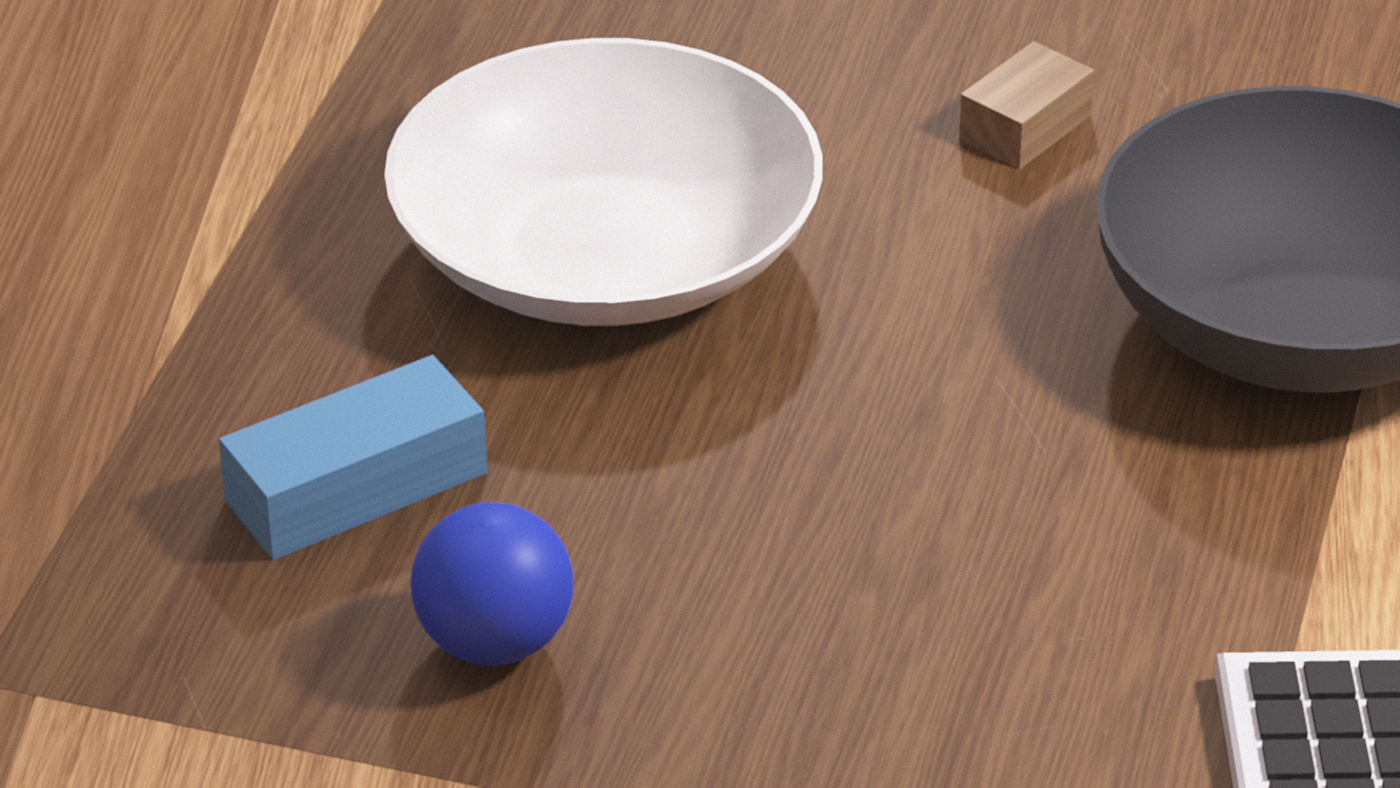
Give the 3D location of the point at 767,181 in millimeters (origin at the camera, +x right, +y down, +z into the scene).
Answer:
(27, -84, 1625)

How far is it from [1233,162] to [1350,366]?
0.15m

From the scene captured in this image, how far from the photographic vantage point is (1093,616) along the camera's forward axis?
1.46 m

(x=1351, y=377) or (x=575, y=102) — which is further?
(x=575, y=102)

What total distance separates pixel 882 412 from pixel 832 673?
0.14 m

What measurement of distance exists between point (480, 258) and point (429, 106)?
69mm

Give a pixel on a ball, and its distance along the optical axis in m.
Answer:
(491, 583), 1.403 m

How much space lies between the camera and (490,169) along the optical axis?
1642mm

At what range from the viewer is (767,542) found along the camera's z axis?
58.63 inches

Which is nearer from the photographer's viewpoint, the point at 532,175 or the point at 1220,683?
the point at 1220,683

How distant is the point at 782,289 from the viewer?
1.60 metres

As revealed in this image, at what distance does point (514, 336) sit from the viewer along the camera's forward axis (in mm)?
1580

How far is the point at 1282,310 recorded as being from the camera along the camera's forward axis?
158.3 cm

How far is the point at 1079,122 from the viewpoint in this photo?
1.68 meters

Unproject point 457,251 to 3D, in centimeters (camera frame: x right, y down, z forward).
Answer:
(-9.5, -5.6, 160.0)

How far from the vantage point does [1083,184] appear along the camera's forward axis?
165.2cm

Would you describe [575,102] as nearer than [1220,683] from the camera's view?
No

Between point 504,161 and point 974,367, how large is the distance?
21.7 cm
